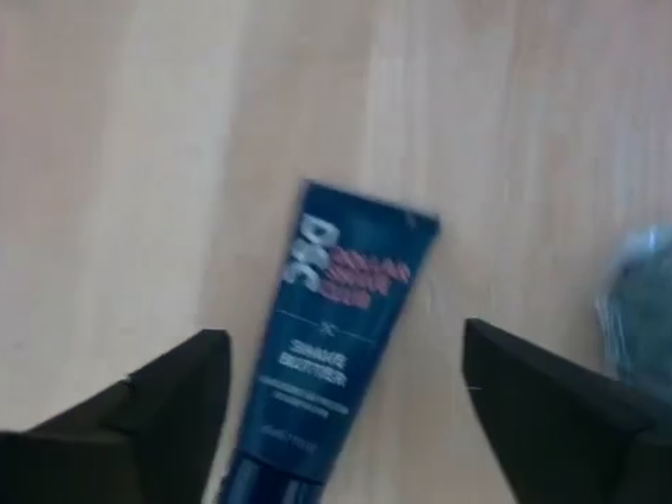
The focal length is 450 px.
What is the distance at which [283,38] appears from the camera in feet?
0.525

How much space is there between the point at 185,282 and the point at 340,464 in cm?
7.8

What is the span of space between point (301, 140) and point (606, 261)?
0.335 feet

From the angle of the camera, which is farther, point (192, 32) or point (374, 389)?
point (192, 32)

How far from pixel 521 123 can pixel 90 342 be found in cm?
16.2

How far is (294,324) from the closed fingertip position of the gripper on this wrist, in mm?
32

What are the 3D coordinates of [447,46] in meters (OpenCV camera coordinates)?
(0.037, -0.068, 0.154)

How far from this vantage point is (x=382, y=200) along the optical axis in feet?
0.488

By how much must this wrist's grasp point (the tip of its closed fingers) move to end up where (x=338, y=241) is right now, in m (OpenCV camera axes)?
(-0.001, -0.024, 0.032)

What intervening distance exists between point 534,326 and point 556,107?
69 millimetres

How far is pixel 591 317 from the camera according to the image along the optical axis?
0.139 meters

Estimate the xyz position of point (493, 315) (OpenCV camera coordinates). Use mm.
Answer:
(48, 20, 142)

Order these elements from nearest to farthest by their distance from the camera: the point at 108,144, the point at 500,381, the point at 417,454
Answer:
1. the point at 500,381
2. the point at 417,454
3. the point at 108,144

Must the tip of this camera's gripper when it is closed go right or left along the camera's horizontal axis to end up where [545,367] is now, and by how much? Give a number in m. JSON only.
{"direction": "right", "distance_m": 0.035}

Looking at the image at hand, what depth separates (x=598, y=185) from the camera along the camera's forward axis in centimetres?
14.4

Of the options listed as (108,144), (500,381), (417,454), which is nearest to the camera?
(500,381)

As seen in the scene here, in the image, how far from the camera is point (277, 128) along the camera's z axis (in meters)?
0.156

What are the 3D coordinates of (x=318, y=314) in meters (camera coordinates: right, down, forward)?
(-0.006, 0.019, 0.138)

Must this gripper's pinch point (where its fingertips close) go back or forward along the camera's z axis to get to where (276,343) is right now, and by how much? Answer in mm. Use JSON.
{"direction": "forward", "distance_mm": 28}

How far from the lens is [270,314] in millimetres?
145

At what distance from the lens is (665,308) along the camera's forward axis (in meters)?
0.129

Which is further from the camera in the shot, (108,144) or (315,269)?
(108,144)

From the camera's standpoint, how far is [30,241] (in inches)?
6.26

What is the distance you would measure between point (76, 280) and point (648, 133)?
0.194m

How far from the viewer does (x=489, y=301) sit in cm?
14.2

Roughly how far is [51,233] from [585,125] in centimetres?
18.5
